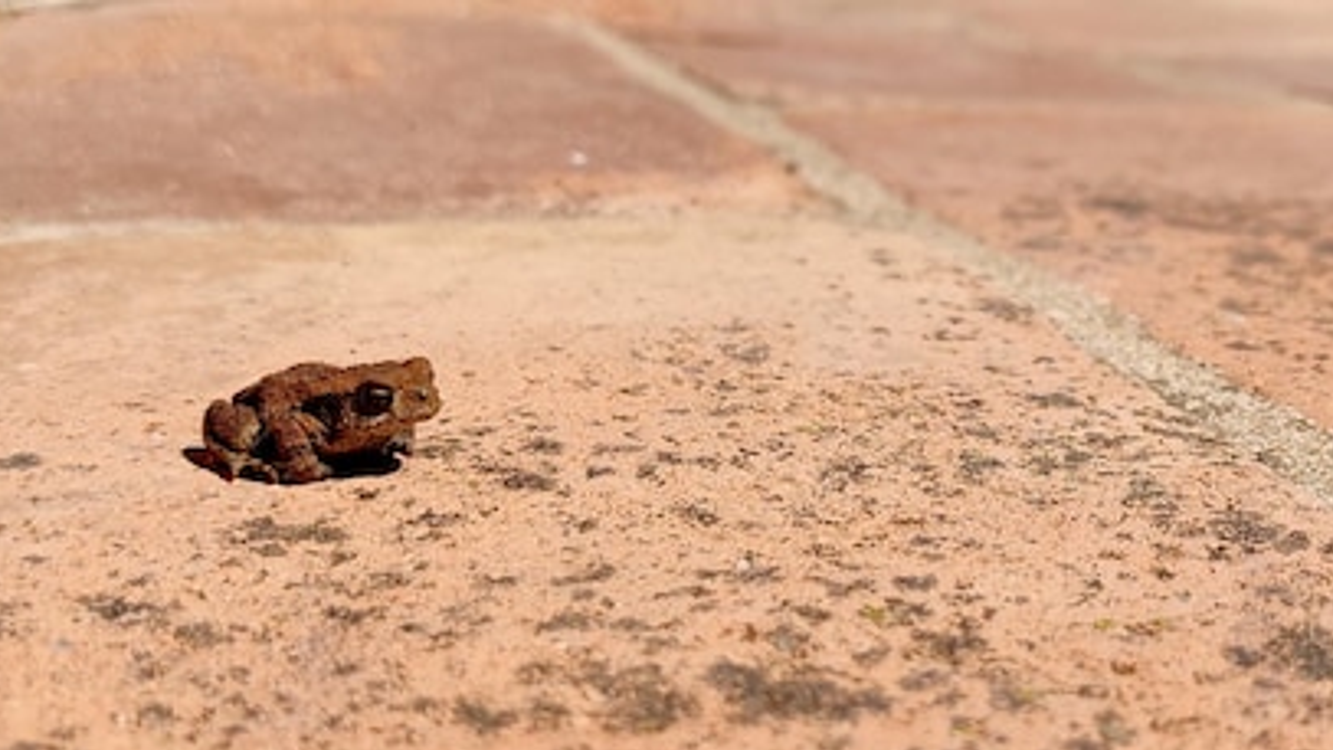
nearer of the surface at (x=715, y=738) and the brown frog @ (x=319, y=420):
The surface at (x=715, y=738)
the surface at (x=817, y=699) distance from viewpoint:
0.158 m
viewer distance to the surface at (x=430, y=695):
0.158 m
